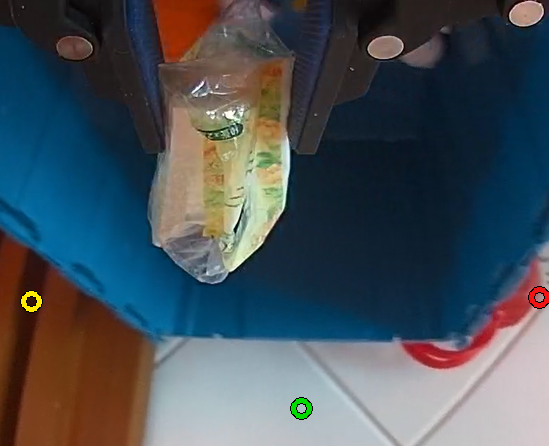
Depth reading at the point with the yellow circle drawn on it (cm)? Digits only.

80.4

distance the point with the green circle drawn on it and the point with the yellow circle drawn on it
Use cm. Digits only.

52.9

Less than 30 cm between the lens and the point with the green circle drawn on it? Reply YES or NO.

NO

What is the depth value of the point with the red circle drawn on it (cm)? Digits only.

75.1

